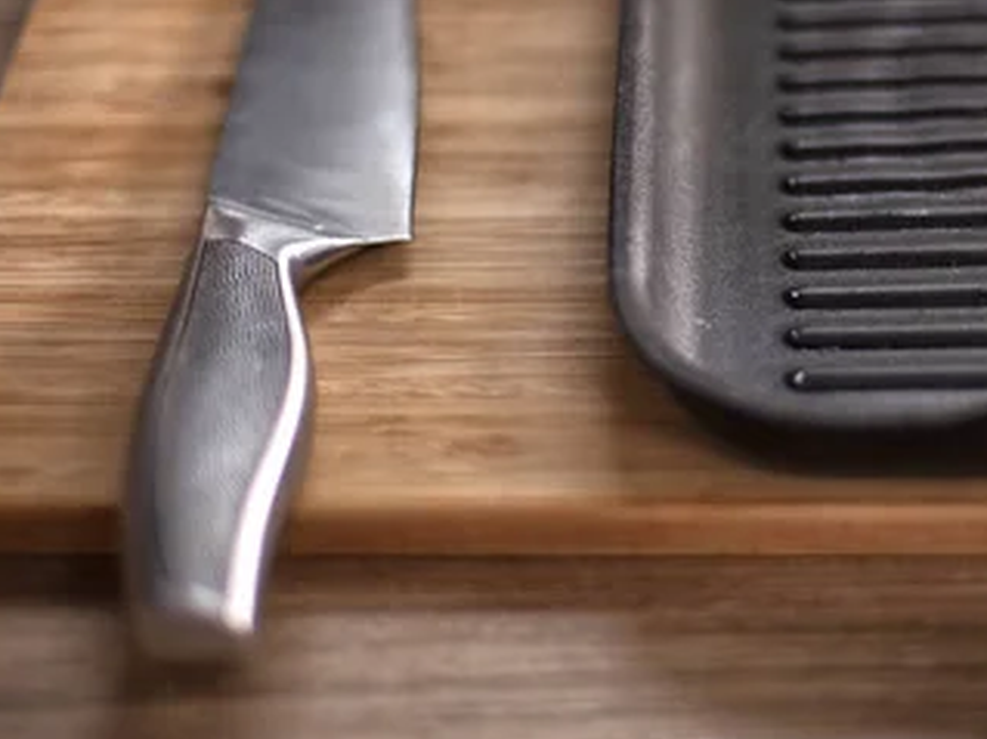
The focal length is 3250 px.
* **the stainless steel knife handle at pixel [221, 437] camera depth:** 71.8 cm.
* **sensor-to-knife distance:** 77.6 cm.
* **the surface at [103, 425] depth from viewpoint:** 76.2 cm.
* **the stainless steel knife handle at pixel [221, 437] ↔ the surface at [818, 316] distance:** 14.9 cm.
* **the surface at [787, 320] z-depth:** 77.9 cm.
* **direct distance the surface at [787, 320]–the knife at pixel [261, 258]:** 12.6 cm.
